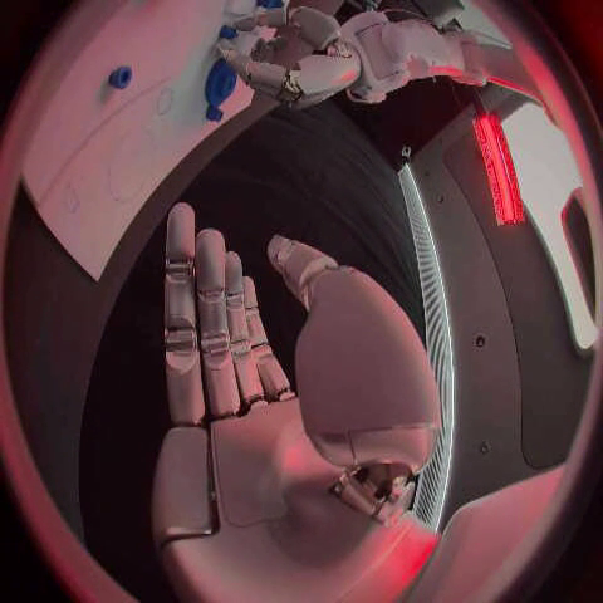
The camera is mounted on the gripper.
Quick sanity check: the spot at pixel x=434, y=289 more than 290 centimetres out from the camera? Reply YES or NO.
NO
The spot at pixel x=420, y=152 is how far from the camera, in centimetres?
Roughly 207.8 centimetres.
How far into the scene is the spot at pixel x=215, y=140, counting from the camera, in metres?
It's about 0.240 metres away.
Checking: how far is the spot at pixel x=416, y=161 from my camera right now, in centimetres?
The depth is 213.2 centimetres.
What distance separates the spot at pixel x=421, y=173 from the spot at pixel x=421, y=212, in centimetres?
Approximately 67.8 centimetres.
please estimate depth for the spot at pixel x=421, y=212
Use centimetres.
Close to 193.7 centimetres.
